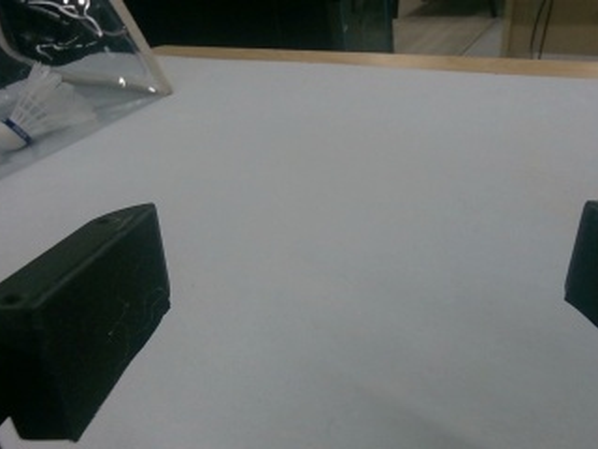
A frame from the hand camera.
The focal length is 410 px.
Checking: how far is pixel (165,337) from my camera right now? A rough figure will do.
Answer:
19 centimeters, roughly.
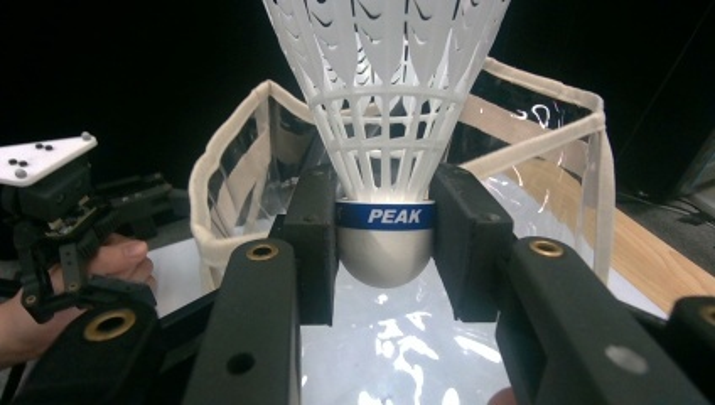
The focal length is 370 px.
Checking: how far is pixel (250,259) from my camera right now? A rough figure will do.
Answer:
7 centimeters, roughly.
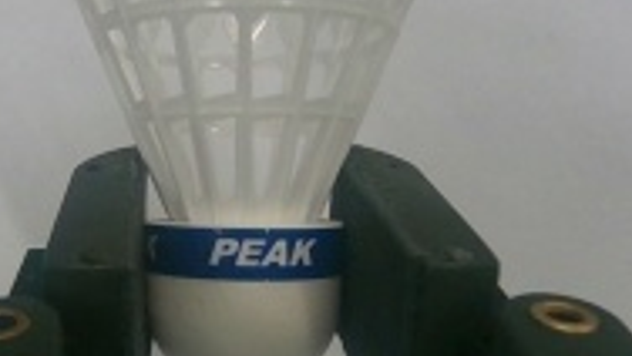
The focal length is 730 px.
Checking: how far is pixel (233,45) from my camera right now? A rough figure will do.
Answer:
8 centimeters, roughly.
